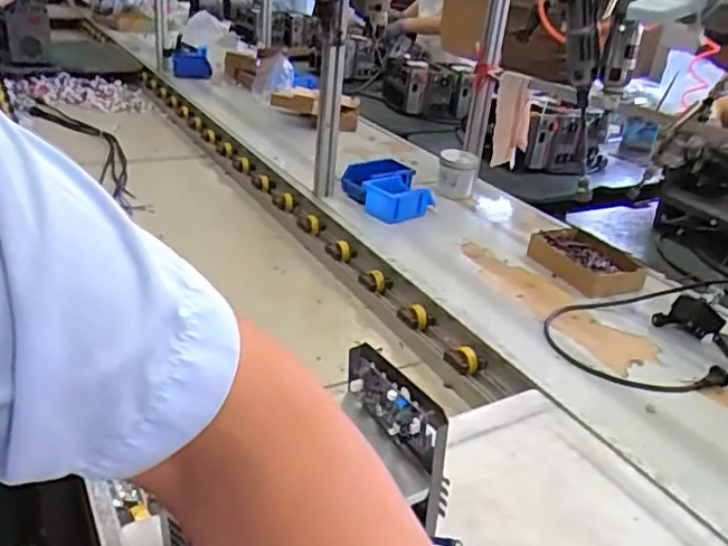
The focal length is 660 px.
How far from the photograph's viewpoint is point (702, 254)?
1575mm

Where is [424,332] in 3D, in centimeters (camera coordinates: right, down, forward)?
(10.9, 10.8, 118.4)

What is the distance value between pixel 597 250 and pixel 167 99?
5.727 feet

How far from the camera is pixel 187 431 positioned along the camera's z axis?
0.250 meters

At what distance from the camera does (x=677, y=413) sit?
97.9 cm

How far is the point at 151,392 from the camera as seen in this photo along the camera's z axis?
23.7 cm

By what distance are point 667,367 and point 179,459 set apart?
1006mm

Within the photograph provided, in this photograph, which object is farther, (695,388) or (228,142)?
(228,142)

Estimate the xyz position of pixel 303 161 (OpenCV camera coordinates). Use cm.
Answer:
(-16.8, -31.0, 183.3)

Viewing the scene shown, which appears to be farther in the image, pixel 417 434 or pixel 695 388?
pixel 695 388

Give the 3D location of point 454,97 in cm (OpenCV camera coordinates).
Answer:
(35.0, -67.6, 254.1)

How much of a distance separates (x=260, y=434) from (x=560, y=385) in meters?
0.855

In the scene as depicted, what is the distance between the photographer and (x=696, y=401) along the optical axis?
3.318 ft

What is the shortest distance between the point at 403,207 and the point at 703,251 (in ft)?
2.399

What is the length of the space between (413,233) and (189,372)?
1.296 meters

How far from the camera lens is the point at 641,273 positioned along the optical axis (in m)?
1.352

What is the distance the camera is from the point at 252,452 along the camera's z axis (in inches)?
10.08

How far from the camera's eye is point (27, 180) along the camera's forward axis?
0.220 m

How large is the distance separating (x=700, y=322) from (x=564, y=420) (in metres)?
0.414

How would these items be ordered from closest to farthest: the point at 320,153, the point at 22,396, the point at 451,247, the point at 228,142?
1. the point at 22,396
2. the point at 451,247
3. the point at 320,153
4. the point at 228,142

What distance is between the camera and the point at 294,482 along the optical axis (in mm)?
256

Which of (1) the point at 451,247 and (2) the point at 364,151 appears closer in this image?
(1) the point at 451,247

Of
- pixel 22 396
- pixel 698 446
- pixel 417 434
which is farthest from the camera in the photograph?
pixel 698 446
